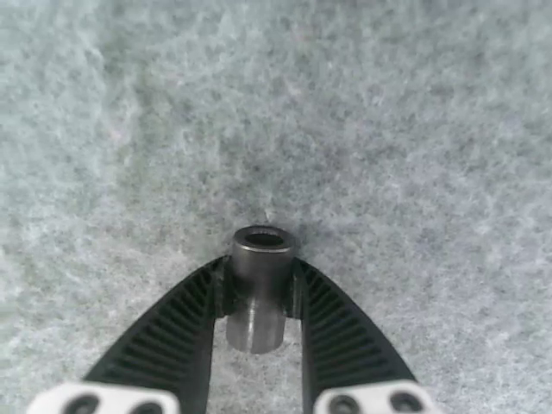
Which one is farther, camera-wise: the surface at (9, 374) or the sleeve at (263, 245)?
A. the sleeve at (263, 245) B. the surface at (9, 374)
B
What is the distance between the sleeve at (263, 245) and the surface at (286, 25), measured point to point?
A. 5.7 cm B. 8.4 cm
A
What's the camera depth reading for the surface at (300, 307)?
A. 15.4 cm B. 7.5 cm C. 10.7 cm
C
